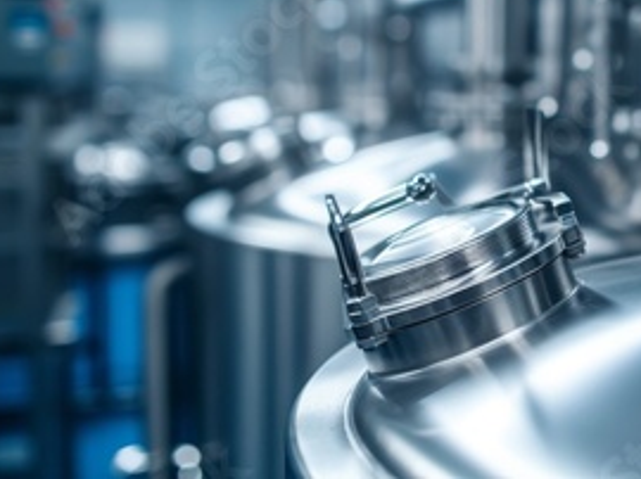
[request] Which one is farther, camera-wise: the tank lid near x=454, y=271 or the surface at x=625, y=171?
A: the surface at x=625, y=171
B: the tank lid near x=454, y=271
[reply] A
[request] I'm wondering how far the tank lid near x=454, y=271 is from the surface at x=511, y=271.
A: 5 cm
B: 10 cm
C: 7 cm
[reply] B
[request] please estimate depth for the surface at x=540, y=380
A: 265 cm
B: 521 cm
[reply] A
